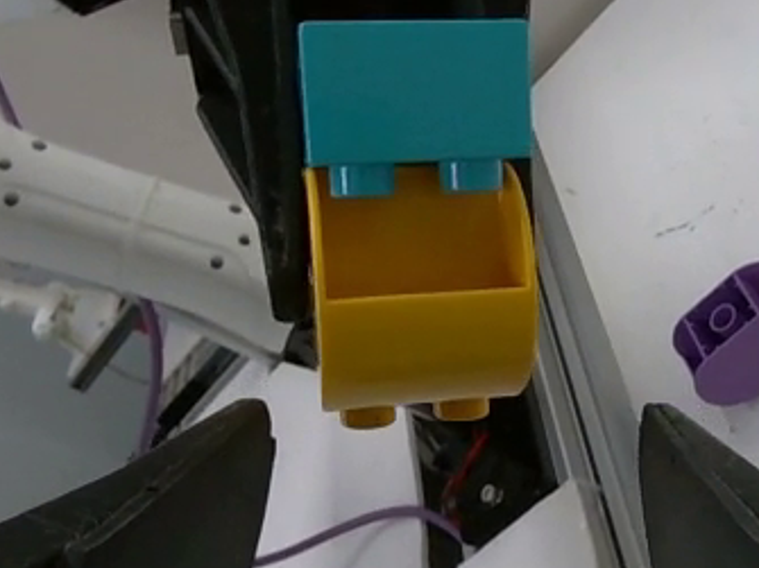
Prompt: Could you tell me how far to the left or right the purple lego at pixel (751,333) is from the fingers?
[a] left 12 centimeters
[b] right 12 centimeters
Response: b

